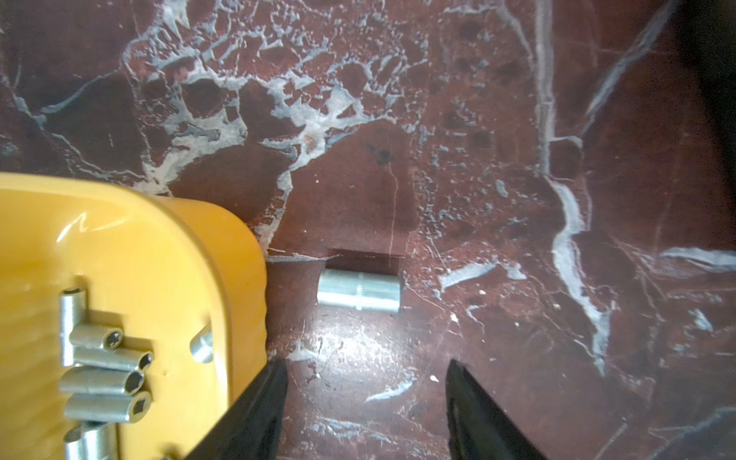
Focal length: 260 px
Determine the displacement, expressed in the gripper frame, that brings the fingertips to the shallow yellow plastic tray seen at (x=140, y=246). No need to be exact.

Left by 14 centimeters, up by 0 centimeters, forward by 8 centimeters

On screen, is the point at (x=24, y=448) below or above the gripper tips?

Below

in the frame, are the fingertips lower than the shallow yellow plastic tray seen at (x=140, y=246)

Yes

